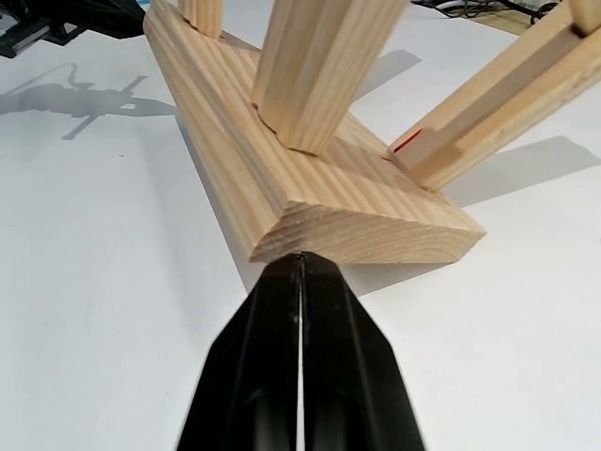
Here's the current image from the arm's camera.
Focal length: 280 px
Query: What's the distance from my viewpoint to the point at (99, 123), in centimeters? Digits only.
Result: 29.9
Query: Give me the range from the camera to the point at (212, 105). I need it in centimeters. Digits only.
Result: 12.7
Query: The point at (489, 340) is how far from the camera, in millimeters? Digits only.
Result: 157
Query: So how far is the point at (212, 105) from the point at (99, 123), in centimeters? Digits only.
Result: 25.1
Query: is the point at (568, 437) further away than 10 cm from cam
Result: Yes.
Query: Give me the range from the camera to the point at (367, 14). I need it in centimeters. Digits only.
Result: 8.4
